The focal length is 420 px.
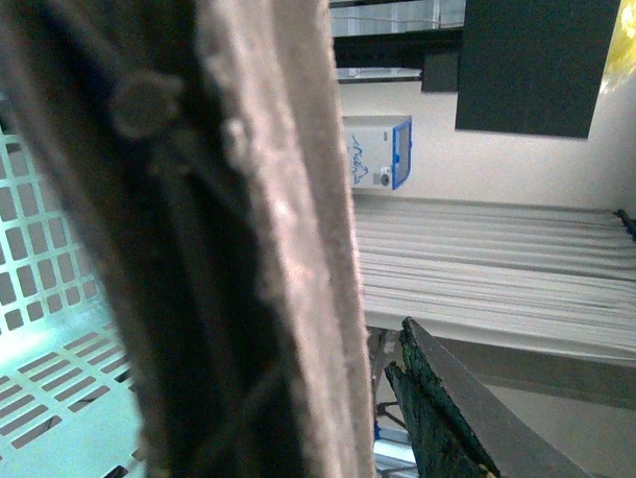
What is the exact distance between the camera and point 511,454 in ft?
0.20

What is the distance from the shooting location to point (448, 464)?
0.07m

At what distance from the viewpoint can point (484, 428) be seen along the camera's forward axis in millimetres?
66

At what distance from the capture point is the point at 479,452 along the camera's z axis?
0.06 m

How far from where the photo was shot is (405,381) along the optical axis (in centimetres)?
8.9

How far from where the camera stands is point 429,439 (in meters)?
0.08

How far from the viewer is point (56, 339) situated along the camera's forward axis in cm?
29.8

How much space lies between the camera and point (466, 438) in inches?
2.66

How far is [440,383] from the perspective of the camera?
76 millimetres
